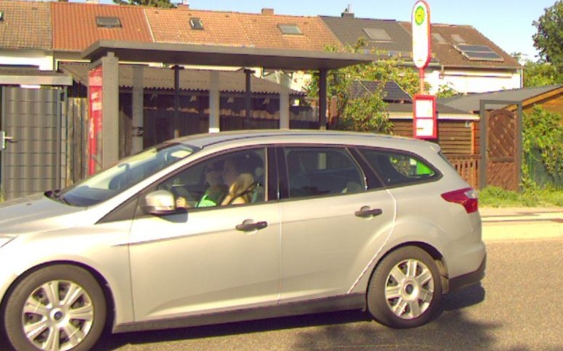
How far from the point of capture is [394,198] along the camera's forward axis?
18.3ft

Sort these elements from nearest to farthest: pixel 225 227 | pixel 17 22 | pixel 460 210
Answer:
pixel 225 227 < pixel 460 210 < pixel 17 22

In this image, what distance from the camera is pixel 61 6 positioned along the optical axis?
35.6 meters

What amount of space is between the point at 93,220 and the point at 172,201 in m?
0.55

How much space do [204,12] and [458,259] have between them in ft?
112

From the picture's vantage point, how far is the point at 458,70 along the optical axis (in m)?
39.6

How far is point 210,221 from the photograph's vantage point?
195 inches

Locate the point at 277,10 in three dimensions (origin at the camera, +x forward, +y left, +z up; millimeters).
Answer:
(40472, 296, 9017)

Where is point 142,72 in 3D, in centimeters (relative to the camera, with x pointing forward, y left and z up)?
(1270, 249, 178)

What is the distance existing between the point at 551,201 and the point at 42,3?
29414 mm

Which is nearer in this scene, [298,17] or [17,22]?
[17,22]

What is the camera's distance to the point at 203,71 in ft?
45.1

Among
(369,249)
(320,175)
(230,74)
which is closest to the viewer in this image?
(369,249)

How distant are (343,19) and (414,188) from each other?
3623cm

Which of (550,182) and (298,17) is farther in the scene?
(298,17)

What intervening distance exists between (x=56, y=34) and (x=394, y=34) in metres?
18.4

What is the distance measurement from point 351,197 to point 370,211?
0.22m

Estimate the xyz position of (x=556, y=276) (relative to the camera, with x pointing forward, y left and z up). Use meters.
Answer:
(7.54, -2.79, -0.97)

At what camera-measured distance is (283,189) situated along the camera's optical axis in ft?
17.4

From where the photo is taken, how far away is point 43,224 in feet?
15.0

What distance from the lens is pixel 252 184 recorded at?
5.54 metres

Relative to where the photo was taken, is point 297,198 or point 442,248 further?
point 442,248

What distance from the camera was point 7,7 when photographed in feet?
113
